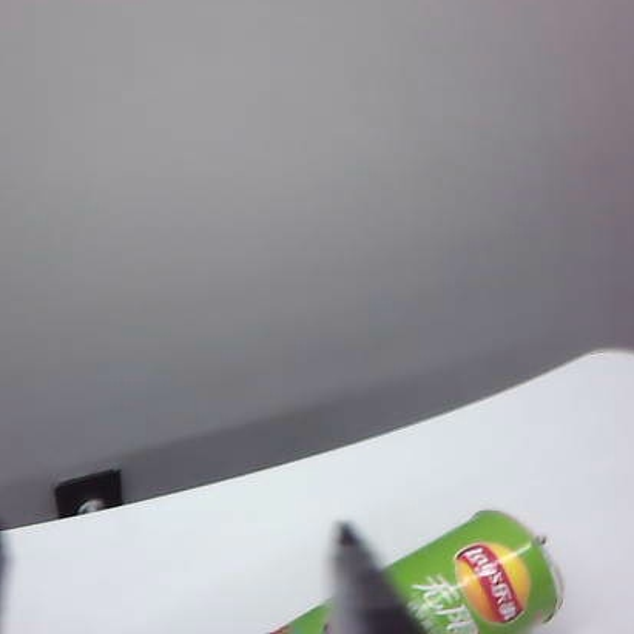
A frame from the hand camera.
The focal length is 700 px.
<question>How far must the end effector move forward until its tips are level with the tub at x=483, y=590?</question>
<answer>18.1 centimeters.</answer>
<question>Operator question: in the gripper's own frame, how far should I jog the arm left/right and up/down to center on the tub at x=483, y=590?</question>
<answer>Right 14.0 centimeters, then down 25.3 centimeters.</answer>
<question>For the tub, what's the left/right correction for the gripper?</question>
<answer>Right 14.0 centimeters.</answer>
